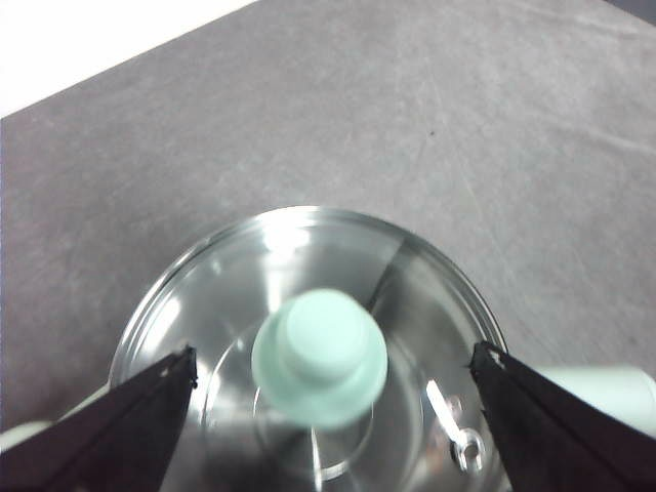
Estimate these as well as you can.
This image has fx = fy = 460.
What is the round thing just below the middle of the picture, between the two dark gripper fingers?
A pale green knob on a lid

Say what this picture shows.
A shiny silver lid with a pale green knob is seen between two black gripper fingers, with a grey surface behind it.

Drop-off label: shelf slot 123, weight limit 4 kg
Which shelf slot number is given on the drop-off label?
123

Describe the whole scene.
A shiny, round silver lid with a pale green knob sits in front of a grey surface. Two black gripper fingers reach in from the lower left and lower right, and a pale green rounded piece sticks out at the right. A bright white area fills the top left corner.

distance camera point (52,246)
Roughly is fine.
37 centimetres

